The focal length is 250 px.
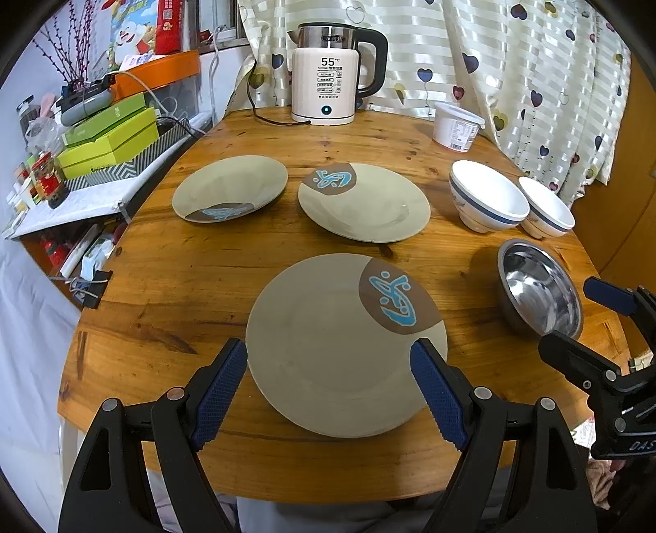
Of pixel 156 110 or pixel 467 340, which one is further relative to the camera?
pixel 156 110

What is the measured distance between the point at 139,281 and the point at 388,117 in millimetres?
648

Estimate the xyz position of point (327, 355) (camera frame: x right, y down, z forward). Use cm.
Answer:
(0.1, 5.8, 17.5)

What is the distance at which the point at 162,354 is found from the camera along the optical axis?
0.168 m

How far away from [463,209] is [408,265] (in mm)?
101

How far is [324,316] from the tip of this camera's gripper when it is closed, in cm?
6.4

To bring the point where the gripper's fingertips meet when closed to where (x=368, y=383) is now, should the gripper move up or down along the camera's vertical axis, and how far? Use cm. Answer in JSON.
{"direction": "down", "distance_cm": 4.1}

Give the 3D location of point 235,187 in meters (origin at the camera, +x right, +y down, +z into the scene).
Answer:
(-0.114, -0.111, 0.291)

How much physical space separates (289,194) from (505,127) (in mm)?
784

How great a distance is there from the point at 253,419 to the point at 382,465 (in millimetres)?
93

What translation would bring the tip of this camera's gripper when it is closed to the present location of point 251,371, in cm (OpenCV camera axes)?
(-5.0, 3.0, 2.5)

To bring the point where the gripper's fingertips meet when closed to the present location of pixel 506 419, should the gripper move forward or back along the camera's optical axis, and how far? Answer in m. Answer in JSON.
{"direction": "back", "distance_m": 0.076}

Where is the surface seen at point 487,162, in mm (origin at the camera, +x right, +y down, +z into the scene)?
(361, -250, 438)

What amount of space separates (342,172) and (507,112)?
27.79 inches

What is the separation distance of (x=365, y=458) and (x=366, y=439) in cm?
1.4

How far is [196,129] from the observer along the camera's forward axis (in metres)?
0.510

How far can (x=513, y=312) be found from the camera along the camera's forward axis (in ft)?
0.552

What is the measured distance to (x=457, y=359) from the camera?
17.7cm

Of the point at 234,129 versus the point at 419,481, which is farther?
the point at 234,129

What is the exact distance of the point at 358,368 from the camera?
0.559ft

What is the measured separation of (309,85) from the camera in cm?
40.0

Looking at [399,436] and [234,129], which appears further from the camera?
[234,129]

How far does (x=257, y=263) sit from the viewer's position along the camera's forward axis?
0.751ft

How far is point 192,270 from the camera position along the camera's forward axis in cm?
22.1

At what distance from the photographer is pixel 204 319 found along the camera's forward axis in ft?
0.627

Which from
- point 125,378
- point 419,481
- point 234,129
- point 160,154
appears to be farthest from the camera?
point 234,129

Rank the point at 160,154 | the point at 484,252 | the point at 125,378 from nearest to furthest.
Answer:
the point at 125,378 < the point at 484,252 < the point at 160,154
